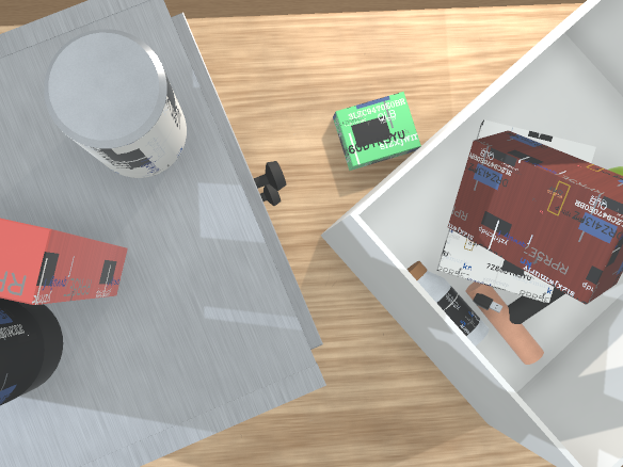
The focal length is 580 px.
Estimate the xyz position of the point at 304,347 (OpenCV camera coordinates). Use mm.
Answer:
(-6, 89, 452)

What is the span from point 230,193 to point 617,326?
0.48 m

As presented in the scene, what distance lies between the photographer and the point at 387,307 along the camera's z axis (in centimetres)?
68.0

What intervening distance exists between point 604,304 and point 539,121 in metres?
0.24

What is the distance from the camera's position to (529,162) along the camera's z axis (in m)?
0.54

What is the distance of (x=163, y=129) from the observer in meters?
0.37

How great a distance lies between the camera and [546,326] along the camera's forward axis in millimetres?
714

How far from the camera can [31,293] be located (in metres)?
0.27

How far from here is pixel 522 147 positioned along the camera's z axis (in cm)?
57.6

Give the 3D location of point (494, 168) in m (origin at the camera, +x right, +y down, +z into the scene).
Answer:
(0.174, -0.061, 0.569)

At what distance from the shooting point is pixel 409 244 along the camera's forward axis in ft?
2.32

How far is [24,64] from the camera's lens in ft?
1.47

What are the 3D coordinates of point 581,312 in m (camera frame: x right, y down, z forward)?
(0.325, 0.096, 0.720)

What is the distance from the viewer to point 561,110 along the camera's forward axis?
738 millimetres

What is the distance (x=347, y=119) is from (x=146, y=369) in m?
0.38
